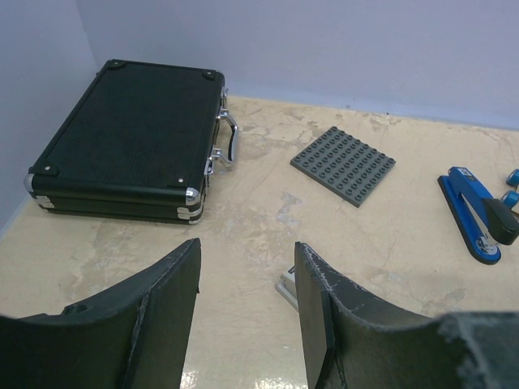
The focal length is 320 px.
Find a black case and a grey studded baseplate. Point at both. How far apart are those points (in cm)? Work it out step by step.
Black case: at (132, 154), depth: about 40.2 cm
Grey studded baseplate: at (341, 162), depth: about 51.0 cm
Offset in the image plane: about 29.3 cm
Depth offset = 51.0 - 40.2 = 10.8 cm
Straight-line distance = sqrt(offset in the image plane^2 + depth offset^2) = sqrt(29.3^2 + 10.8^2) = 31.2 cm
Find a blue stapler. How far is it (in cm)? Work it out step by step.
Position in the image: (487, 224)
Opposite edges: (459, 228), (491, 196)
Size in pixels = sqrt((491 - 459)^2 + (228 - 196)^2) = 45 px
True size: about 6.1 cm
Distance = focal length * true size / size in pixels = 320 * 6.1 / 45 = 43.4 cm
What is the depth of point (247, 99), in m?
0.611
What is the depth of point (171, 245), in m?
0.392
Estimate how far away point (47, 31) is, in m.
0.475
